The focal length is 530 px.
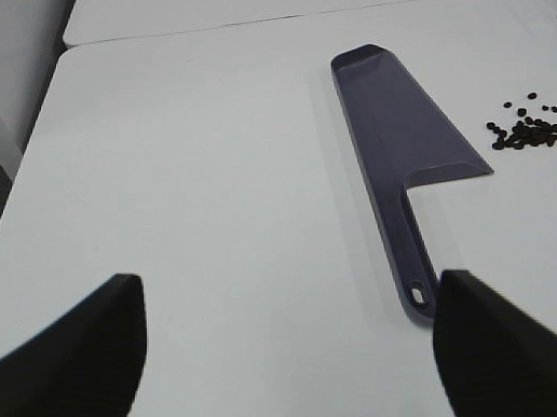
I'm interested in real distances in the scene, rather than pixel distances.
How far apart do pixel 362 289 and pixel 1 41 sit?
43.2 cm

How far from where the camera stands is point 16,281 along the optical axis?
0.444m

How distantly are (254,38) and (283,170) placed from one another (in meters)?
0.219

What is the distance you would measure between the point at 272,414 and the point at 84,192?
0.267 metres

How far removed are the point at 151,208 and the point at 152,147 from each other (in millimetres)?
78

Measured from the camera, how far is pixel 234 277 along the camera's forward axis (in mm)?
428

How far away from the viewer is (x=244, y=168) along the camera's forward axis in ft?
1.634

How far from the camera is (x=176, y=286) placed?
0.427m

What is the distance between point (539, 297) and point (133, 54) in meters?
0.496

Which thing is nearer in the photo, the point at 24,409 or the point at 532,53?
the point at 24,409

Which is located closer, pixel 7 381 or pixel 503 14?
pixel 7 381

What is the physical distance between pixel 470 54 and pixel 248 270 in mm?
351

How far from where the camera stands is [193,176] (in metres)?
0.498

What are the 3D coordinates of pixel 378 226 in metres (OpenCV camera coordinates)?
(0.084, 0.015, 0.449)

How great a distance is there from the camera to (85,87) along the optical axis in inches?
23.36

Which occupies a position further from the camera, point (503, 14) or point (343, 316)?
point (503, 14)

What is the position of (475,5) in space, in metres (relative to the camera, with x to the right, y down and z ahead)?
(0.238, -0.246, 0.629)

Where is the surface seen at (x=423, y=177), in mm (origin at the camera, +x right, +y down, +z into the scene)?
(130, -28, 474)

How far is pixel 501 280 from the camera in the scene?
0.406 m

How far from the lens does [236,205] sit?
1.550 ft

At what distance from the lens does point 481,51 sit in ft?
1.891

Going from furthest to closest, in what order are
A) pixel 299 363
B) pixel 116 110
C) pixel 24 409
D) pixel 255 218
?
pixel 116 110 > pixel 255 218 > pixel 299 363 > pixel 24 409

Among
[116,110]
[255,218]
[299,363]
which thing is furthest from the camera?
[116,110]
